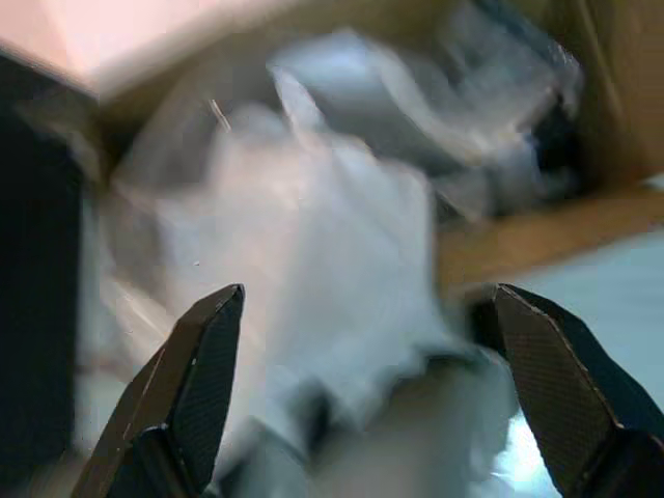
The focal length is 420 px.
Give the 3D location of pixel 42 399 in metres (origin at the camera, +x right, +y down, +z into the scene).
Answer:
(-0.565, 0.304, 0.812)

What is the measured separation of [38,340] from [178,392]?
0.903 meters

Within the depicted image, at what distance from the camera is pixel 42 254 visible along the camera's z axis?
0.790 meters

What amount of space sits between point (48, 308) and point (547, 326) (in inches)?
36.37

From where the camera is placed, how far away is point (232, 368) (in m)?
0.096

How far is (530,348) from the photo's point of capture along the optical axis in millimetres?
91

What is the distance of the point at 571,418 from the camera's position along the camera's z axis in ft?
0.245

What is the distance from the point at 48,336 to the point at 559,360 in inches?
36.78

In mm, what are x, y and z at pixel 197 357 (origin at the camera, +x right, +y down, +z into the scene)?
(-25, 21, 78)

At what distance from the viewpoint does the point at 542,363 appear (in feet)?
0.281

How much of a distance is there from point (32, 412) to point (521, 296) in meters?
0.986

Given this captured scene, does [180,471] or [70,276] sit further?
[70,276]

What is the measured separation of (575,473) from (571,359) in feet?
0.064

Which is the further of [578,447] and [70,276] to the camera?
[70,276]

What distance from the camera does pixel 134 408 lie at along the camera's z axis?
0.069 m

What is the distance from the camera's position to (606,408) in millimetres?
65

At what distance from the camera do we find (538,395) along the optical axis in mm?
86

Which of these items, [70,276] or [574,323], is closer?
[574,323]

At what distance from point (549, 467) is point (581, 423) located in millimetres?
16

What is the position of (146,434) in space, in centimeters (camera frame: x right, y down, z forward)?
(-2.9, 3.0, 6.5)

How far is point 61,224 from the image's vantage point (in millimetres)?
813
